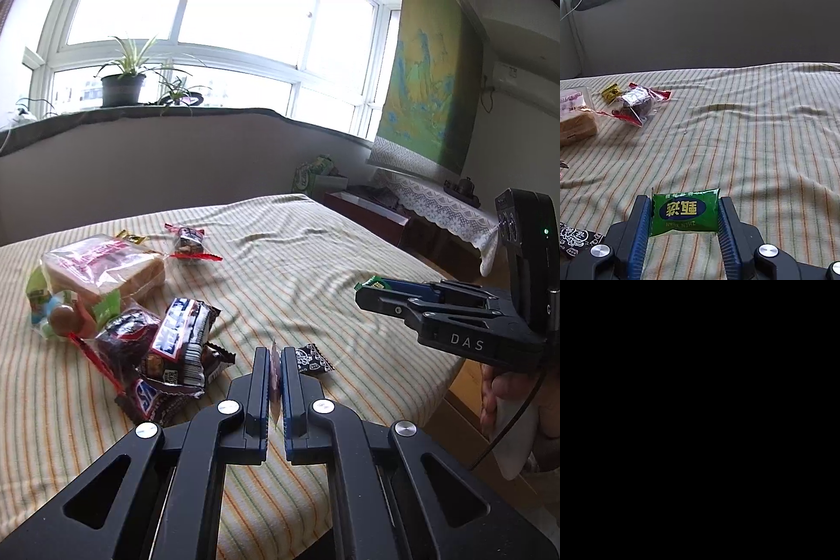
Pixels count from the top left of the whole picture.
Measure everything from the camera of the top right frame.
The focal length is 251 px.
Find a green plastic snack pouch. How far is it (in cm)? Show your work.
Pixel: (684, 211)
Endpoints: (683, 193), (686, 231)
Span in the image = √((686 − 683)² + (231 − 193)²) = 38 px
True span ≈ 1.8 cm
Depth = focal length × true span ÷ span in the image = 251 × 1.8 ÷ 38 = 11.9 cm
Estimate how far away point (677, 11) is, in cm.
71.6
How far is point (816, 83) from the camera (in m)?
0.308
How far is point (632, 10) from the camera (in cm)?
74.3
